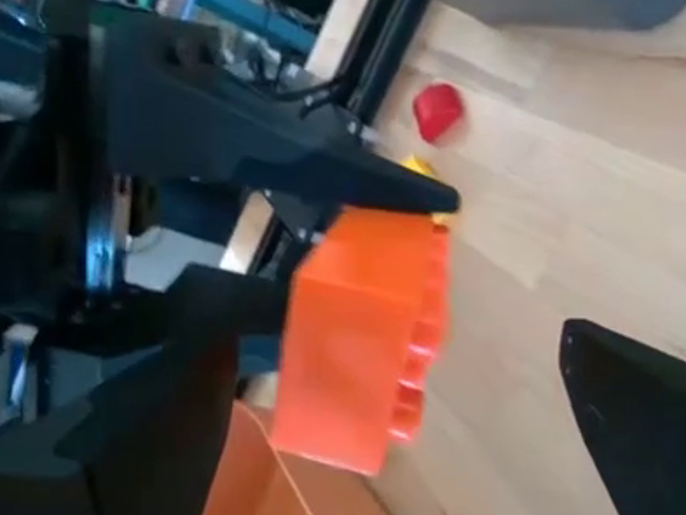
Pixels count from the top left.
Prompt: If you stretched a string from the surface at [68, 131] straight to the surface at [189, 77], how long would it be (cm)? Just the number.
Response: 3.4

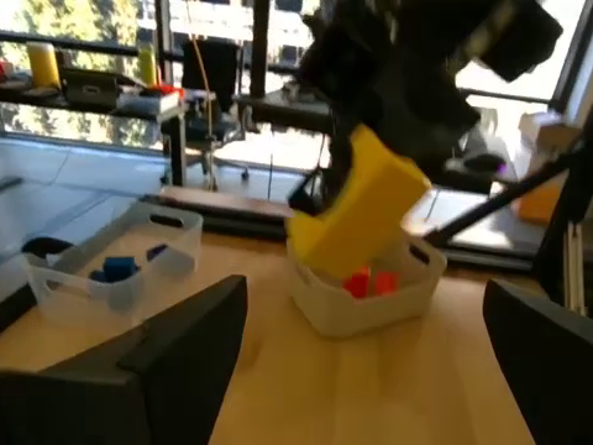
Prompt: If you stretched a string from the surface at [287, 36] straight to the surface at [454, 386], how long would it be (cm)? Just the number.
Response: 302.1

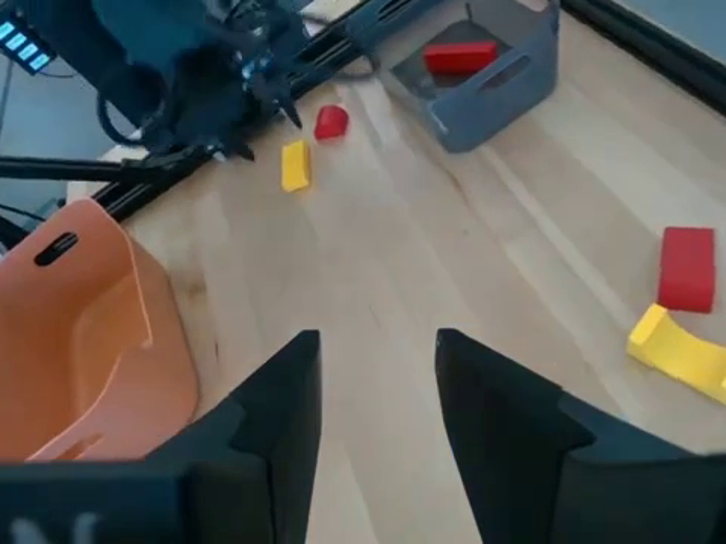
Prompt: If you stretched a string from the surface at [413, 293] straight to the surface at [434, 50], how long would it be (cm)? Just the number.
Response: 26.7

